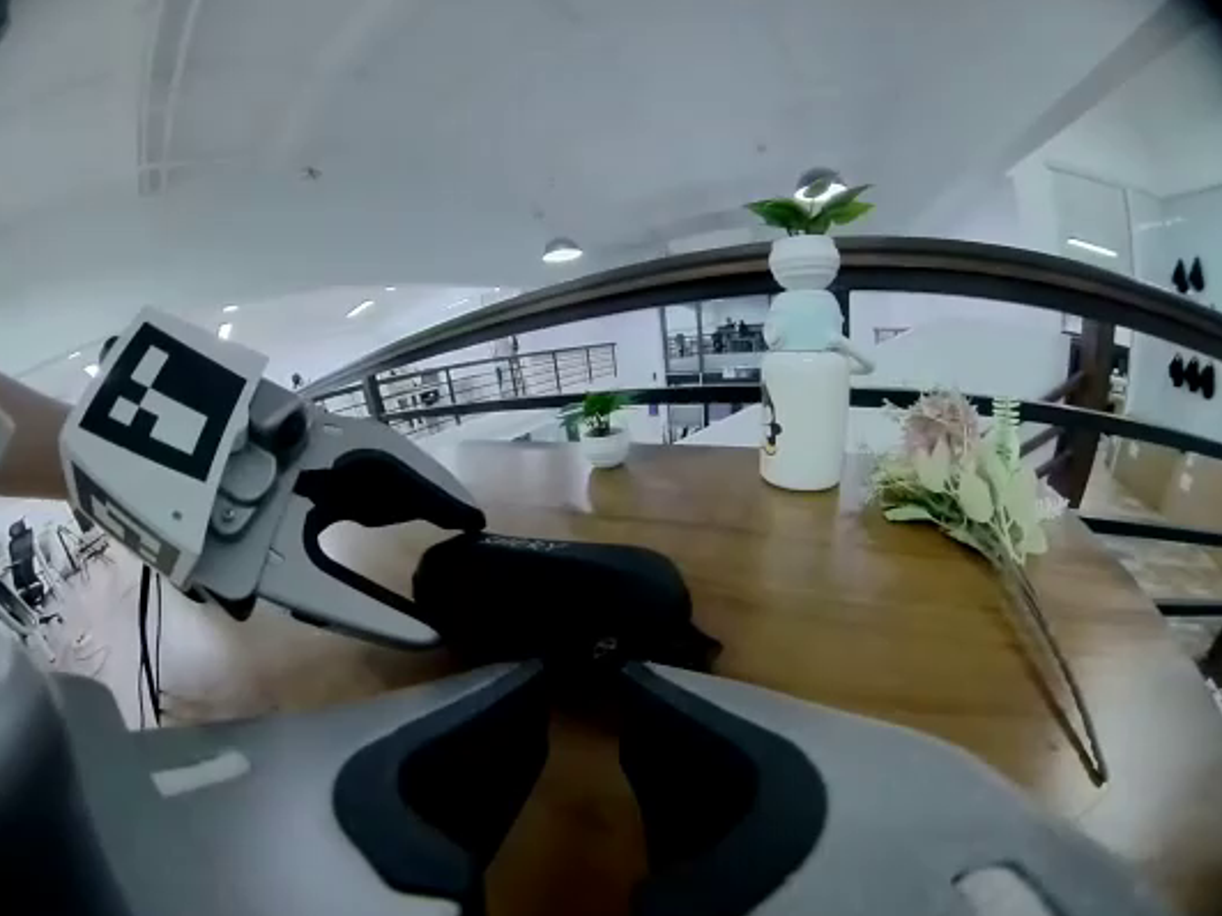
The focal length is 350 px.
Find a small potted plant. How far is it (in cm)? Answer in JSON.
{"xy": [606, 443], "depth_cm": 41.7}
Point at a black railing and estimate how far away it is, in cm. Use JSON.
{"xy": [875, 263], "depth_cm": 32.8}
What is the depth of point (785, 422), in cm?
28.8
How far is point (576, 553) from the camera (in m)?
0.163
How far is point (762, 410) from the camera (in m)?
0.314
